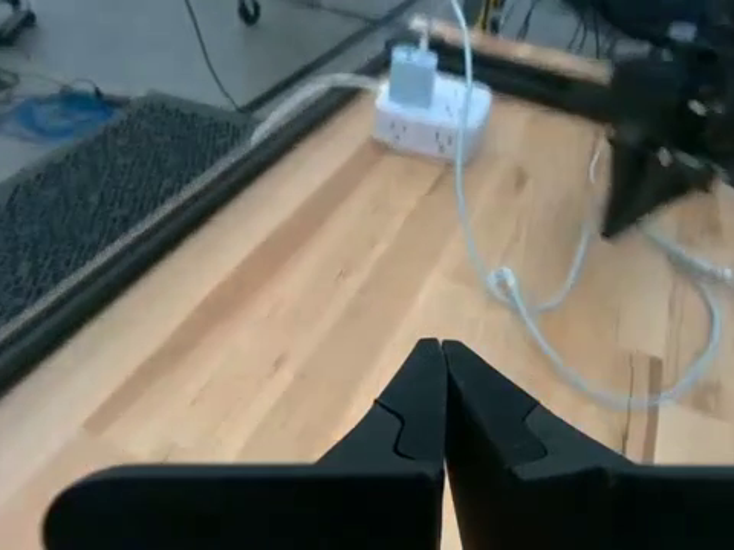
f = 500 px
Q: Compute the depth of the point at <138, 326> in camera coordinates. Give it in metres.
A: That's 0.327 m.
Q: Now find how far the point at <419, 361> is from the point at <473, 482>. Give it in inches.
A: Roughly 1.0 in in a straight line.
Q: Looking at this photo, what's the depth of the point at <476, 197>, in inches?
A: About 17.5 in from the camera.
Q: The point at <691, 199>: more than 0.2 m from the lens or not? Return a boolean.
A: True
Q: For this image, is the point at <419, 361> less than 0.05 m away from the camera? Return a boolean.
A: False
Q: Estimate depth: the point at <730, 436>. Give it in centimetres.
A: It's roughly 28.9 cm from the lens.
